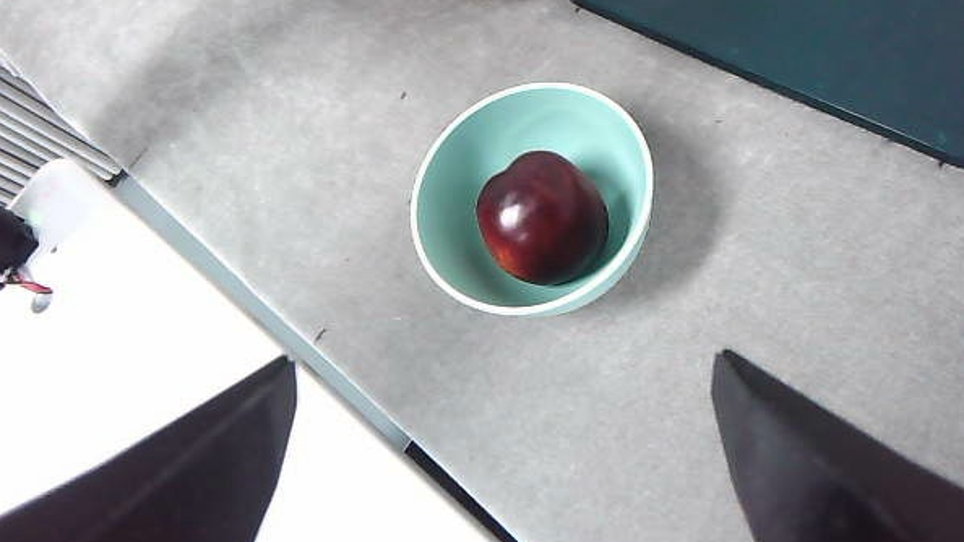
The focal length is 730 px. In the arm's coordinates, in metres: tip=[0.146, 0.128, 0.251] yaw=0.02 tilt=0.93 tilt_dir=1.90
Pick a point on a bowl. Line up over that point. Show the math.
Bowl: at (460, 177)
Spot straight below the gripper: (706, 514)
Error right in the picture ≈ -0.103 m
Error up in the picture ≈ 0.162 m
Picture right, in the arm's axes = (cos(yaw), sin(yaw)) = (cos(0.02), sin(0.02)) = (1.000, 0.020)
Picture up, in the arm's axes = (-sin(yaw), cos(yaw)) = (-0.020, 1.000)
Move = error right × picture right + error up × picture up = -0.103 × (1.000, 0.020) + 0.162 × (-0.020, 1.000) = (-0.106, 0.160) m
Goal = tip + move = (0.146, 0.128) + (-0.106, 0.160) = (0.040, 0.288) m
Distance to move = √((-0.106)² + 0.160²) = 0.192 m
Lined up already (within 0.02 m)? 0.192 ≥ 0.02, so no
